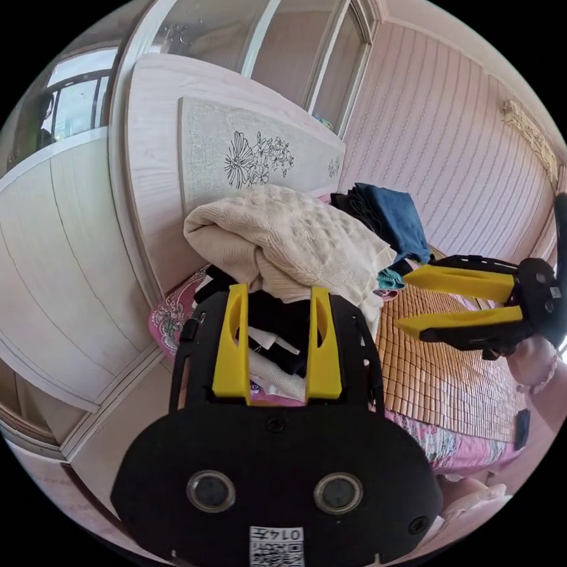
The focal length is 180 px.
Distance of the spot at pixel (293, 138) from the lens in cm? 69.5
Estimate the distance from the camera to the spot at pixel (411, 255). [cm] 45.8
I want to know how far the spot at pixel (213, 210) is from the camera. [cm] 25.3
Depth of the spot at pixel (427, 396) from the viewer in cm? 37.3
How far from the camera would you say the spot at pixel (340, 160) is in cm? 157.9
